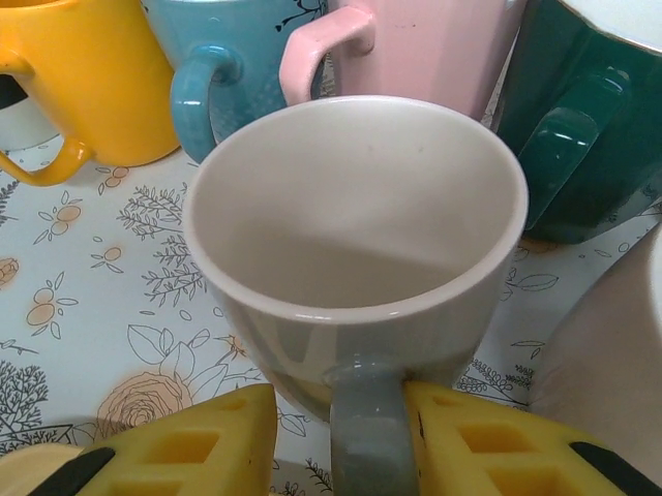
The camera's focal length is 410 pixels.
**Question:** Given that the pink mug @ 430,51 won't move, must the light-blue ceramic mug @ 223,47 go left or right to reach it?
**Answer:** right

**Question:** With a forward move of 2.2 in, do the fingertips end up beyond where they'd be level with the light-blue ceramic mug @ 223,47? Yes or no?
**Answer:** no

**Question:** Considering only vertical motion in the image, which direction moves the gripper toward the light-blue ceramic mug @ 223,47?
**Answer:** up

